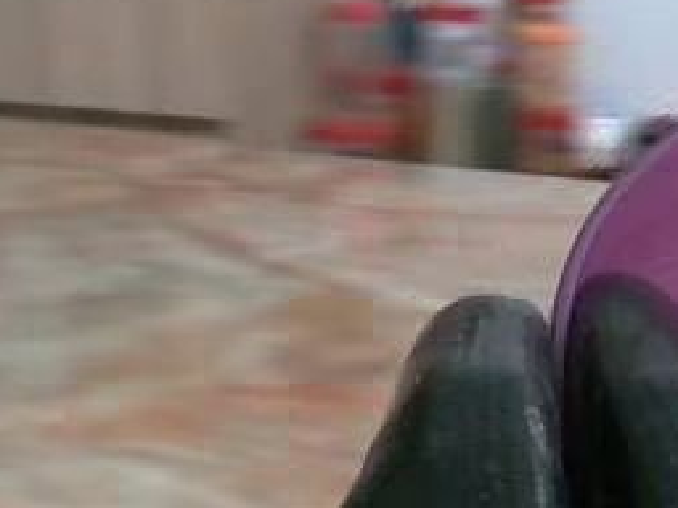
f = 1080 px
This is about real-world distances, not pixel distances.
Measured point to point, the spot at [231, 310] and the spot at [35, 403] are 15.1 centimetres apart.
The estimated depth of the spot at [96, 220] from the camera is 84.1 centimetres.
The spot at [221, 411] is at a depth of 50.2 centimetres.
